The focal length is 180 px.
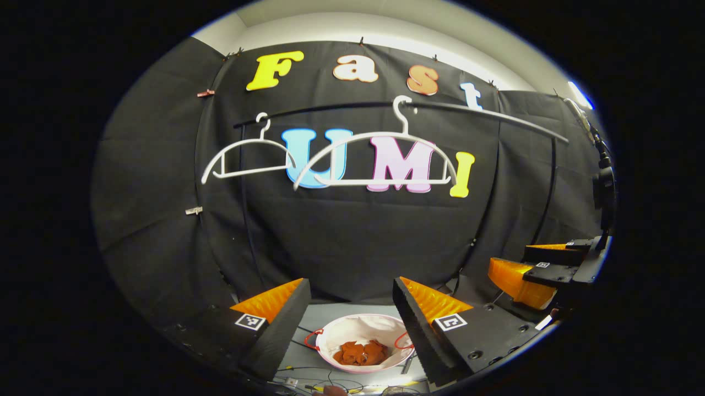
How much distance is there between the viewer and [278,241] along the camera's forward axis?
0.865 m

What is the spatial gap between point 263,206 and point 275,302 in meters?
0.822

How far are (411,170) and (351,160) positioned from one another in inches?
12.17

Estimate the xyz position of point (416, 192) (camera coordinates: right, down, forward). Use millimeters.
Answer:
(333, -59, 869)

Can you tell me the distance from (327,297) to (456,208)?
1.076m

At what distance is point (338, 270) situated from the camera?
955mm

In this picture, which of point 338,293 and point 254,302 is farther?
point 338,293

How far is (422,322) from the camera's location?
2.63 inches

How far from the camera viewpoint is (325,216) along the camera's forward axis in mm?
854

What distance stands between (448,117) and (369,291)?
1.318m

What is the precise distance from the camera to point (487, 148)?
844mm

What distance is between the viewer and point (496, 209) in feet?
3.158

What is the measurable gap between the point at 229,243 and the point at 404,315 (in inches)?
42.92

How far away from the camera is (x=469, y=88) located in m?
0.699

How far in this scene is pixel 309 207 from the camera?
834 millimetres

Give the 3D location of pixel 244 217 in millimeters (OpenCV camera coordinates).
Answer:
(-397, 64, 562)

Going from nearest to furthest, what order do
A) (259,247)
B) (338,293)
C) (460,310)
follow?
(460,310), (259,247), (338,293)

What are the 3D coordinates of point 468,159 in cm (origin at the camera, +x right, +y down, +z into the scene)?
(68.7, -28.6, 85.2)

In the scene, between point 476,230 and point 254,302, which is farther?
point 476,230

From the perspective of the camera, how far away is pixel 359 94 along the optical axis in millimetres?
735

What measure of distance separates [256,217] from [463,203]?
120.1 centimetres

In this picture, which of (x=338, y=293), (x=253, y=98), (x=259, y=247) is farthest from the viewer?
(x=338, y=293)
